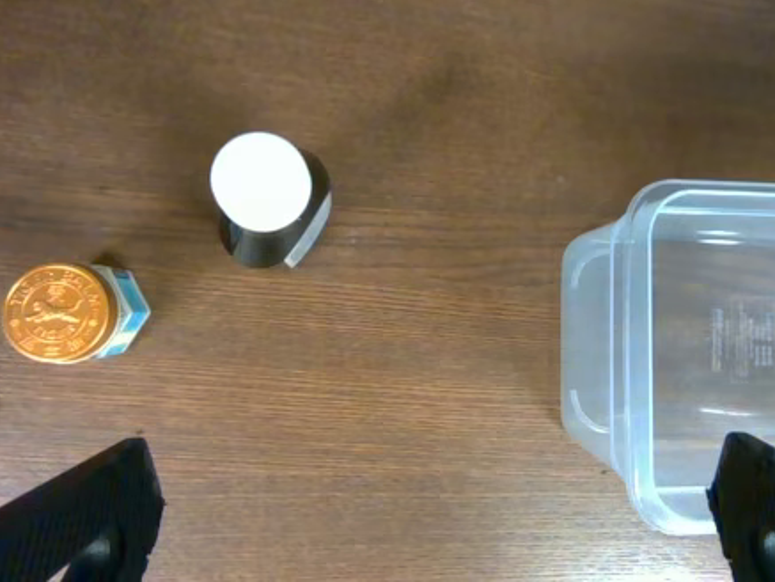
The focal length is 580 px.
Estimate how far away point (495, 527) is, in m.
0.296
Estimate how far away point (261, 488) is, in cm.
27.7
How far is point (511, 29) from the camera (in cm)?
31.9
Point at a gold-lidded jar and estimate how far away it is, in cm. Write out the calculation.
Location: (59, 307)
Edges: (61, 265), (61, 362)
Size in pixels = 362 - 265 = 97 px
Actual size ≈ 3.8 cm
Depth = focal length * actual size / size in pixels = 580 * 3.8 / 97 = 22.7 cm
